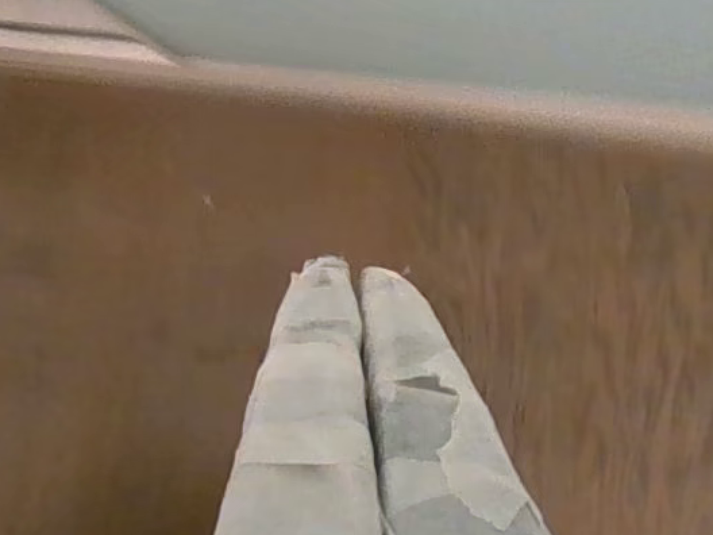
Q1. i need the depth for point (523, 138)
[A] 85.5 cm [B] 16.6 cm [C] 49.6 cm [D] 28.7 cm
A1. A

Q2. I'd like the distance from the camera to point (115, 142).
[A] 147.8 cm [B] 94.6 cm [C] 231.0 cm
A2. B

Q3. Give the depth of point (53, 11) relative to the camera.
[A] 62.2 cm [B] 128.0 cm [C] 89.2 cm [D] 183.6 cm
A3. C

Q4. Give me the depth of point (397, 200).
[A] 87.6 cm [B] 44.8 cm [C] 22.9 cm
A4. A

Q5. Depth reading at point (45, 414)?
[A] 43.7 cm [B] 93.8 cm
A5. B

